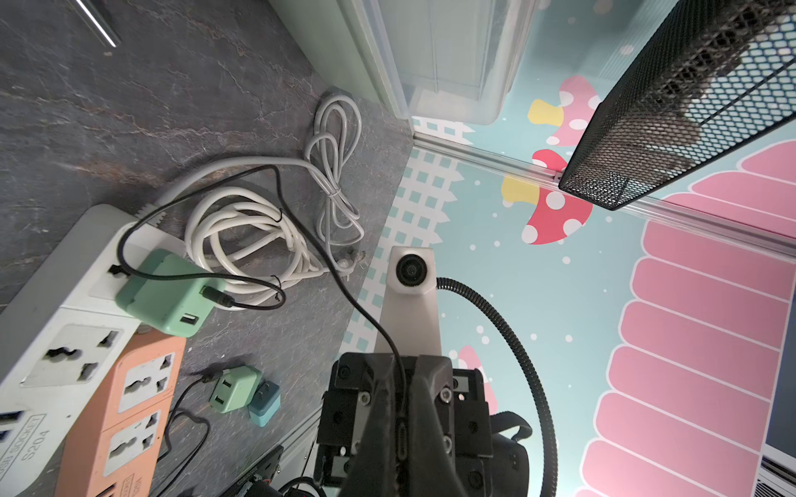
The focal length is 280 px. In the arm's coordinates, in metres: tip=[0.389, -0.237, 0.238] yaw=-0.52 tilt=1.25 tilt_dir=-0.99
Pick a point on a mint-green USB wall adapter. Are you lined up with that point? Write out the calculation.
Mint-green USB wall adapter: pixel (168, 292)
Spot straight below the gripper: (1, 219)
Offset right in the image ≈ 0.009 m
Offset up in the image ≈ -0.049 m
Image right, in the arm's axes = (cos(yaw), sin(yaw)) = (cos(-0.52), sin(-0.52)) = (0.868, -0.497)
Image up, in the arm's axes = (-sin(yaw), cos(yaw)) = (0.497, 0.868)
Move = offset right × image right + offset up × image up = 0.009 × (0.868, -0.497) + (-0.049) × (0.497, 0.868) = (-0.017, -0.047) m
New position = tip + move = (0.389, -0.237) + (-0.017, -0.047) = (0.372, -0.284) m
Distance to move = √((-0.017)² + (-0.047)²) = 0.050 m
Lined up (within 0.02 m)? 0.050 ≥ 0.02, so no
